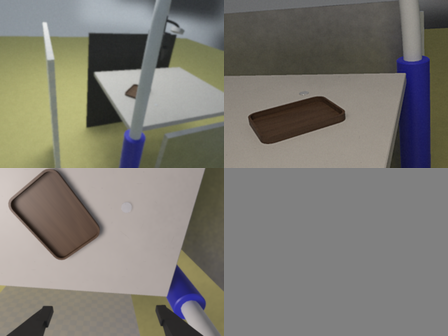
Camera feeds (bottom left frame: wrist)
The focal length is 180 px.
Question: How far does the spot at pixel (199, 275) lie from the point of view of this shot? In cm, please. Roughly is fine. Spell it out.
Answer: one hundred twenty-eight centimetres

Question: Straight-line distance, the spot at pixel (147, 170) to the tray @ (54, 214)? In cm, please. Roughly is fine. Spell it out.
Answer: twenty-two centimetres

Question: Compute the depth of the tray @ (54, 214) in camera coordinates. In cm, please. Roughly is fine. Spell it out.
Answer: thirty-nine centimetres

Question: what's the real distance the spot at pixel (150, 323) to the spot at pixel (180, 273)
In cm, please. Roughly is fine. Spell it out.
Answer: one hundred one centimetres

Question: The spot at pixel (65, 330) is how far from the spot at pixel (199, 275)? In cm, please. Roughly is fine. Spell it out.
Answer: ninety-nine centimetres

